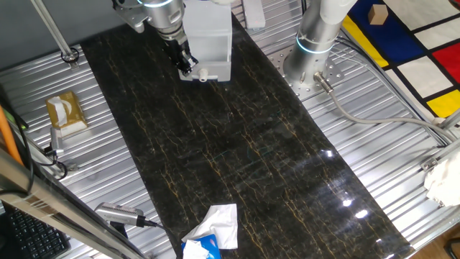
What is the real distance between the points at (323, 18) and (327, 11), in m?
0.033
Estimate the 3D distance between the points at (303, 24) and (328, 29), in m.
0.084
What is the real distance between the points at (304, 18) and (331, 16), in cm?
10.6
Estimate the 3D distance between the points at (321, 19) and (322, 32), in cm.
4.7
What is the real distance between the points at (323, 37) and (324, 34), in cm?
1.2
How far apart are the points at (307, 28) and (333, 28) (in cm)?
7.9
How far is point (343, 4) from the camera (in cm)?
90.5
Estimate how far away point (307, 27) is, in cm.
101.7
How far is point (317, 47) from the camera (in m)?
1.056
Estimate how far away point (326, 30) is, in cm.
99.2
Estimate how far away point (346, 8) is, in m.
0.929
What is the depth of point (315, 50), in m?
1.072
